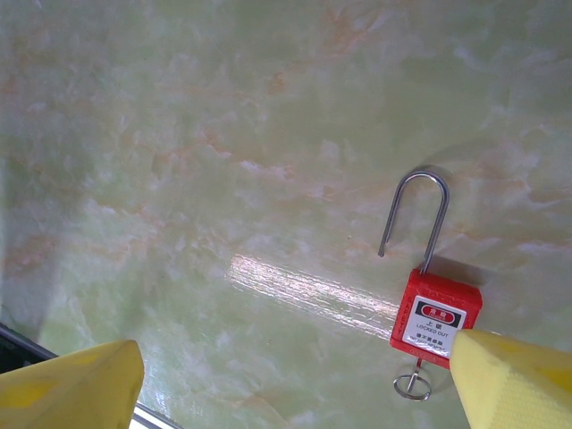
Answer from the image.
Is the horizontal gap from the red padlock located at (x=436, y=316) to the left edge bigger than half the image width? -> Yes
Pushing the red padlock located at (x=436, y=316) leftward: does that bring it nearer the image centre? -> Yes
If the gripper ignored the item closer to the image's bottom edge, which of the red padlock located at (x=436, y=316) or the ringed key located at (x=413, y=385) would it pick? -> The red padlock
